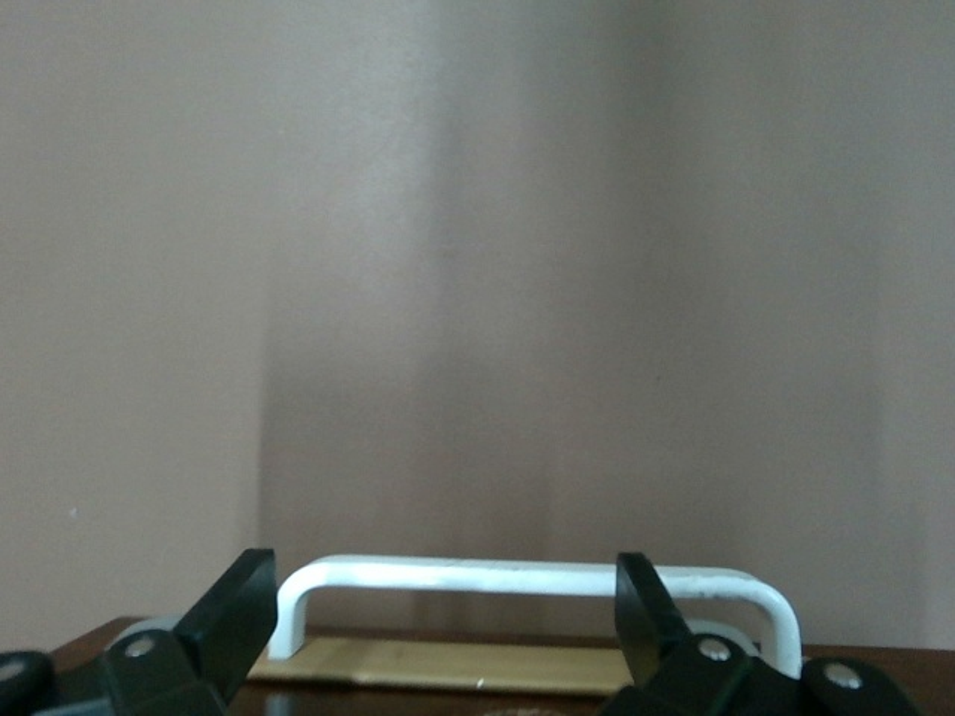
Measured left/right from the fingertips, the white handle at (530, 586) sits 3 cm right.
To line up on the white handle at (530, 586), the camera view shows the gripper should go down.
The axial distance from the jaws to the white handle at (530, 586) is 4 cm.
